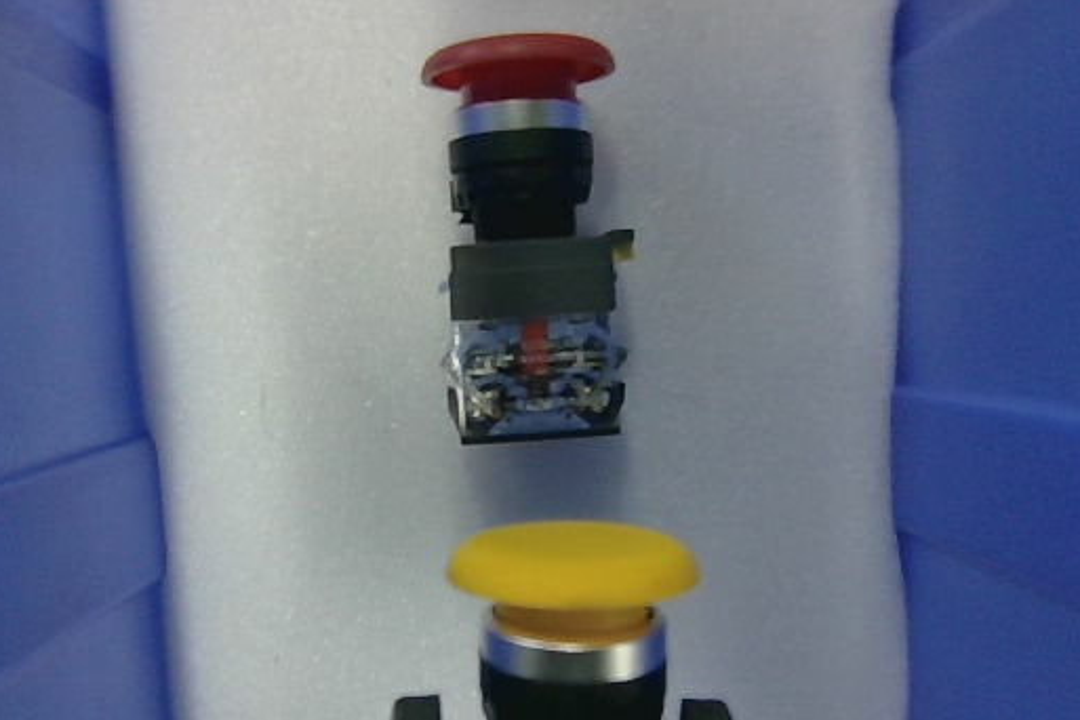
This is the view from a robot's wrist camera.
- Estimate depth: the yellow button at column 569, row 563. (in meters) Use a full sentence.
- The yellow button at column 569, row 563 appears at a camera distance of 0.15 meters.
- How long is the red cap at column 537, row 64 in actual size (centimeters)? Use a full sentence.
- The estimated length of the red cap at column 537, row 64 is 4 centimeters.
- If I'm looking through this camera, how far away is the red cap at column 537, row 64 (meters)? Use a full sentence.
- The distance between the lens and the red cap at column 537, row 64 is 0.18 meters.
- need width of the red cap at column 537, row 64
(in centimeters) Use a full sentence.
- The width across the red cap at column 537, row 64 works out to 1 centimeter.
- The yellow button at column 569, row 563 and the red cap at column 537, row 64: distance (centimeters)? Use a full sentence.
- Measured point to point, the yellow button at column 569, row 563 and the red cap at column 537, row 64 are 10 centimeters apart.
